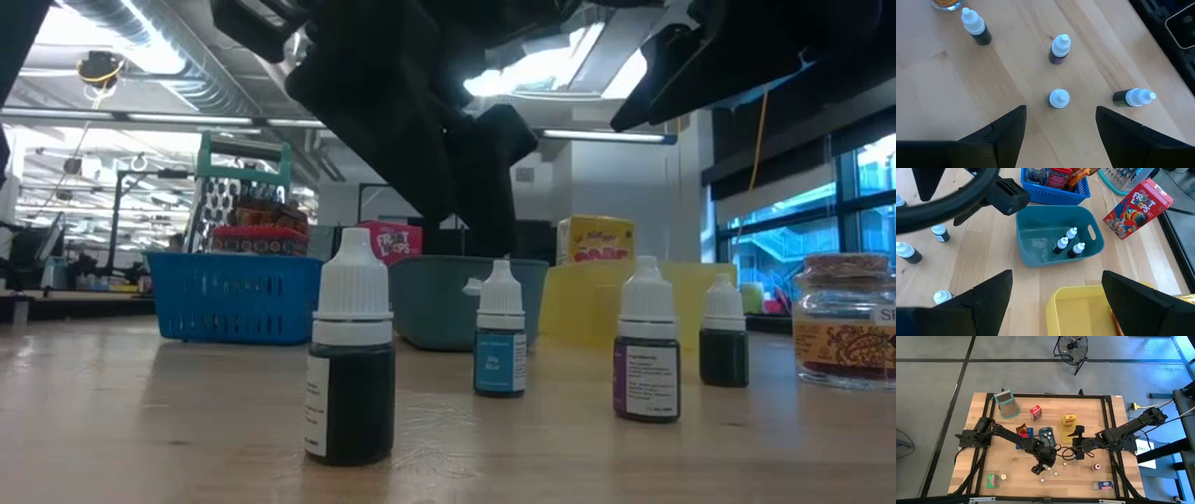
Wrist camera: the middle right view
Prompt: Give your best guess for how wide the red cereal carton @ x=1139, y=202 is. (in centimeters)
Response: 7.0

Prompt: Find the distance between the yellow tray @ x=1083, y=305 and the red cereal carton @ x=1139, y=202. (in centimeters)
Response: 23.7

Prompt: Report the depth value at the yellow tray @ x=1083, y=305. (in centimeters)
Response: 27.7

